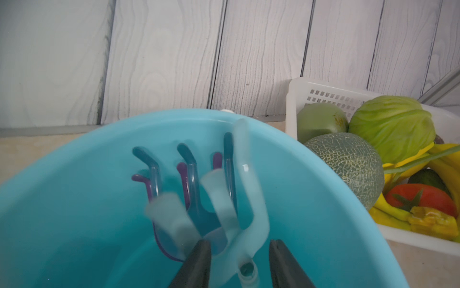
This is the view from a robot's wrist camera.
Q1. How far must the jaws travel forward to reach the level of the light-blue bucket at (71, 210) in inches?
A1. 0.6 inches

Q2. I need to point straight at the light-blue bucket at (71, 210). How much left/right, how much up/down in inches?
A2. left: 4.2 inches, up: 0.4 inches

